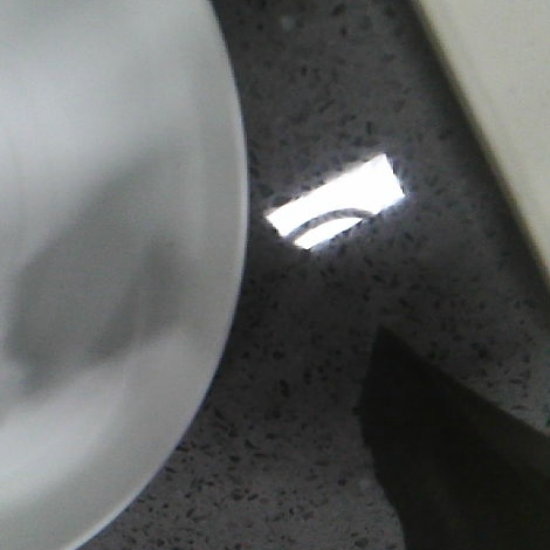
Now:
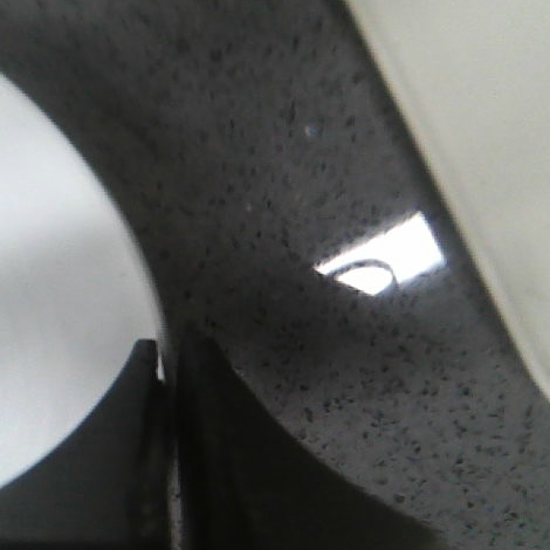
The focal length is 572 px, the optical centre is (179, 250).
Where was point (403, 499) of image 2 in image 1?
hidden
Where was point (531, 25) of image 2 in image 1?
out of view
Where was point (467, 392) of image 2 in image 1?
[479, 356]
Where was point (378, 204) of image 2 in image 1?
[375, 119]
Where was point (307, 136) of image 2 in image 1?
[282, 29]
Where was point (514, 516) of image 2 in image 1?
hidden
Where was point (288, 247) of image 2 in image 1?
[259, 178]
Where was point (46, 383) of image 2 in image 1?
out of view
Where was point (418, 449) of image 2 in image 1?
hidden
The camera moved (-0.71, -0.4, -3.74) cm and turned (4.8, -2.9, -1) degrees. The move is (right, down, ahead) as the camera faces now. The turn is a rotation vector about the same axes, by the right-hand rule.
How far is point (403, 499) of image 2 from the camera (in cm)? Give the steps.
Match in image 1: hidden, so can't triangulate
Estimated depth ~ 16.6 cm
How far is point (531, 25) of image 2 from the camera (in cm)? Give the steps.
Match in image 1: out of view, so can't triangulate
Estimated depth ~ 14.6 cm
